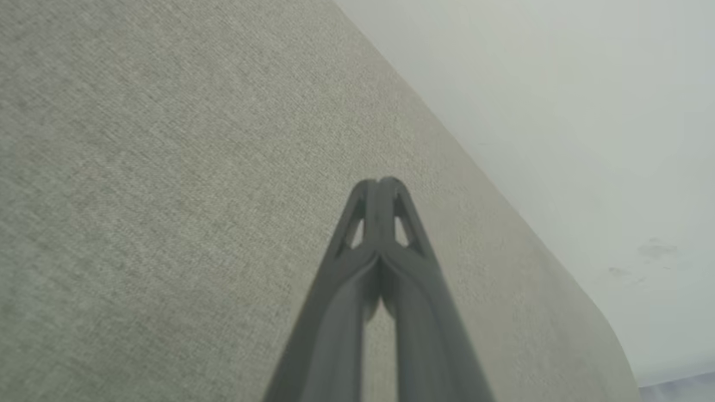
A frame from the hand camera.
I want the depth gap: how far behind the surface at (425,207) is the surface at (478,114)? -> ~35.1 cm
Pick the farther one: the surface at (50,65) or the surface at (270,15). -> the surface at (270,15)
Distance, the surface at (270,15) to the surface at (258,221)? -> ~15.8 cm
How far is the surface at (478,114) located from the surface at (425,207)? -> ~41.1 cm
